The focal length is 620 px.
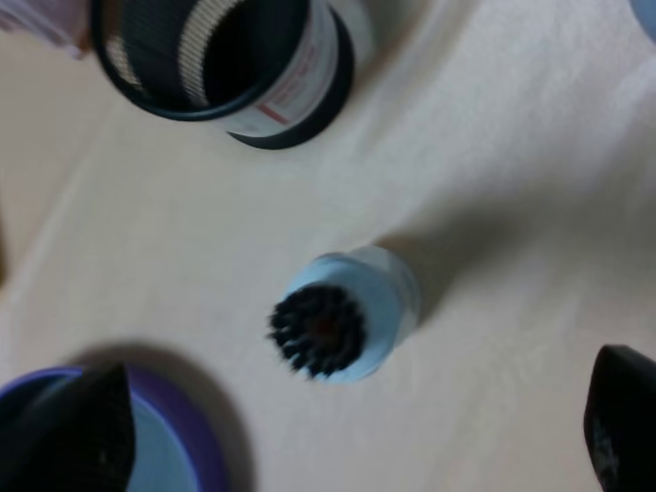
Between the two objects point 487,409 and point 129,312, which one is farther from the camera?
point 129,312

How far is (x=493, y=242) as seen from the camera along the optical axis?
0.993ft

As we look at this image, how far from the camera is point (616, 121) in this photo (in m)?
0.291

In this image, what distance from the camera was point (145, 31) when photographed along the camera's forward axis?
28.1 cm

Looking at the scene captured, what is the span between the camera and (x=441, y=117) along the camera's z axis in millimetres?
310

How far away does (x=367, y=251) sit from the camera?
0.306 metres

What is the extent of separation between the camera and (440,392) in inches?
12.09

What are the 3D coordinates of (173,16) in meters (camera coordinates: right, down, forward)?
(-0.073, -0.108, 0.300)

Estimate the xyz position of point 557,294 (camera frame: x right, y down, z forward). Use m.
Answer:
(0.108, 0.024, 0.295)

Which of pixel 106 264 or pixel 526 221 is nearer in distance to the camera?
pixel 526 221

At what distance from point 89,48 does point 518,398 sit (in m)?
0.298

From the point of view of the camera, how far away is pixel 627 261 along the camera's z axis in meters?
0.289

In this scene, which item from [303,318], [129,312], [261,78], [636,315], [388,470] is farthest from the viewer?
[129,312]

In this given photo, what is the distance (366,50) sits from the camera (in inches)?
12.57

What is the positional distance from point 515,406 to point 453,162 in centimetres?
12.1

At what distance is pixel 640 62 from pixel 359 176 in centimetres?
14.0

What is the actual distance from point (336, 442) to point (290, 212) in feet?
0.395

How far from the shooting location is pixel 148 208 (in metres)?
0.348

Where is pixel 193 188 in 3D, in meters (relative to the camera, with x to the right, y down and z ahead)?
(-0.073, -0.030, 0.341)

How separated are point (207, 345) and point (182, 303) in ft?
0.088

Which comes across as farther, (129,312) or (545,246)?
(129,312)

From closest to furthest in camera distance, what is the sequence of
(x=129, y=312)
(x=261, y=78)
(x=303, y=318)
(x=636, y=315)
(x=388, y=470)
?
(x=303, y=318)
(x=261, y=78)
(x=636, y=315)
(x=388, y=470)
(x=129, y=312)

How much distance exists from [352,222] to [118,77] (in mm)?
131
